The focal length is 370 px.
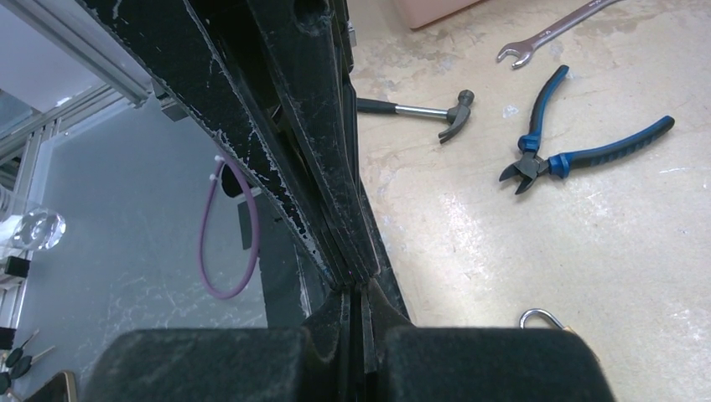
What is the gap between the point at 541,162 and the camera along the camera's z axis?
34.1 centimetres

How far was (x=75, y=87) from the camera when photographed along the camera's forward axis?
0.750m

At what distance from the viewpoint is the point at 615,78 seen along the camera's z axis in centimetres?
36.6

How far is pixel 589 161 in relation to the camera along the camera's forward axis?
1.080 feet

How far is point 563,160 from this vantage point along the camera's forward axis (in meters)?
0.329

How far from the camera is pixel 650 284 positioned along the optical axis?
28.8 cm

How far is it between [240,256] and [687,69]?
50.3 cm

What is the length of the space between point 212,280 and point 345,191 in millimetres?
381

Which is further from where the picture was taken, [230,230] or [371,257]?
[230,230]

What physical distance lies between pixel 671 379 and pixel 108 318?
588mm

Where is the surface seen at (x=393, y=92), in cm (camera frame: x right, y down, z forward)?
(4.0, -14.3, 46.0)

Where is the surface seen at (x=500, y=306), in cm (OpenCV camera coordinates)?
(12.2, 8.9, 31.9)

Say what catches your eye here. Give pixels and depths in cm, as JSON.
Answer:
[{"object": "silver wrench", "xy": [553, 33], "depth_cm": 41.1}, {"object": "small hammer", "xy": [436, 113], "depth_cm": 41.3}]

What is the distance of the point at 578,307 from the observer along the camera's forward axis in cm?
29.8

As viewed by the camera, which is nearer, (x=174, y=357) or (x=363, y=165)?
(x=174, y=357)

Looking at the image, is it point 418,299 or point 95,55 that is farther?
point 95,55

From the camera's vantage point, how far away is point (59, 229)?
0.569 meters

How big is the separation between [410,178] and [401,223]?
5.3cm
